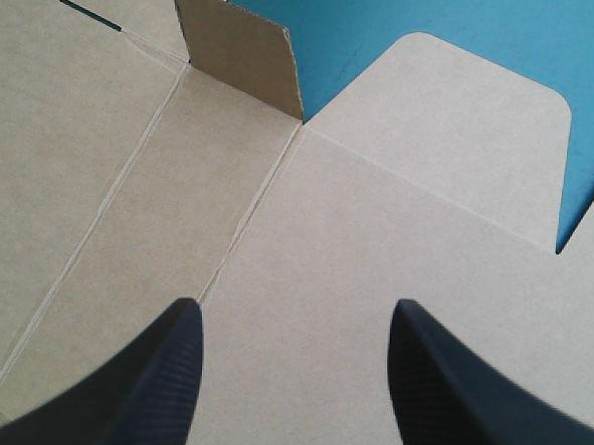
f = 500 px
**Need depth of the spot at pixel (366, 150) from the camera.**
The spot at pixel (366, 150) sits about 0.341 m away.

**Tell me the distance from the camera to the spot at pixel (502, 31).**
Roughly 0.339 m.

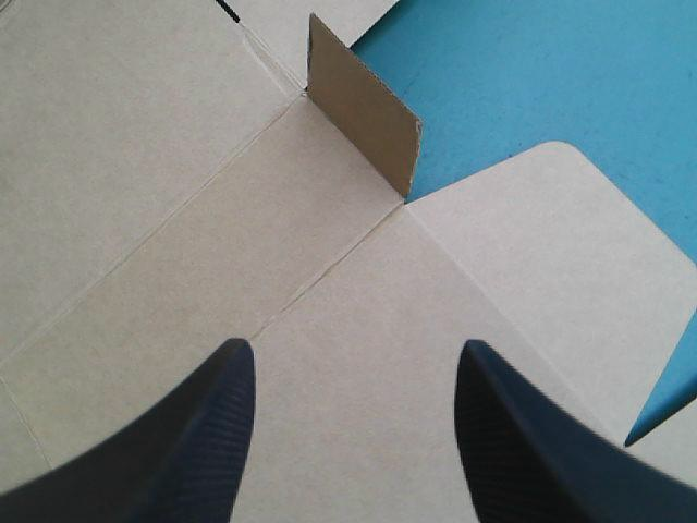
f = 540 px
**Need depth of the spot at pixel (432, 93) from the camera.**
The spot at pixel (432, 93) sits about 0.349 m away.

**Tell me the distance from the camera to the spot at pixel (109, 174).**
Roughly 0.370 m.

